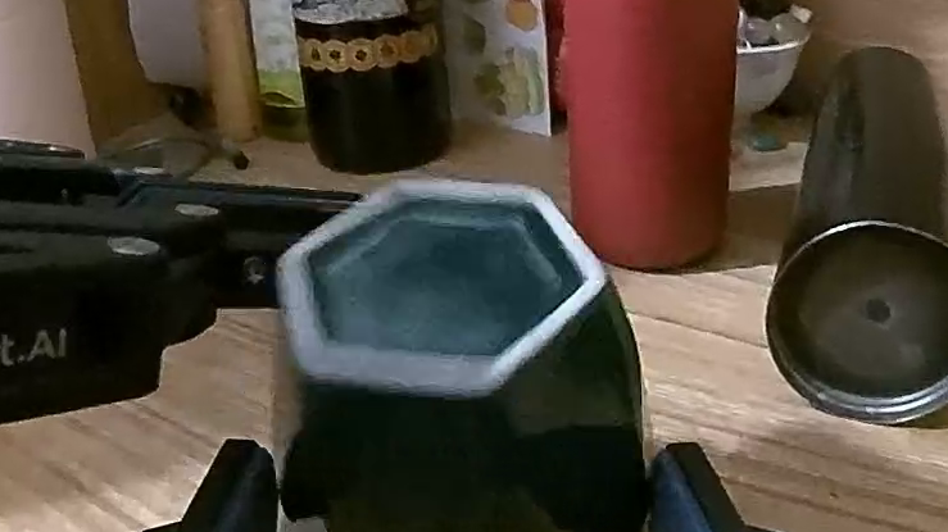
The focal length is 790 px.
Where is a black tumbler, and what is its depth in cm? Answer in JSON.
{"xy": [459, 371], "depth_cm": 9.8}
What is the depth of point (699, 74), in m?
0.246
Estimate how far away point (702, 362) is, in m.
0.237
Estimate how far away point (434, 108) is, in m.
0.379
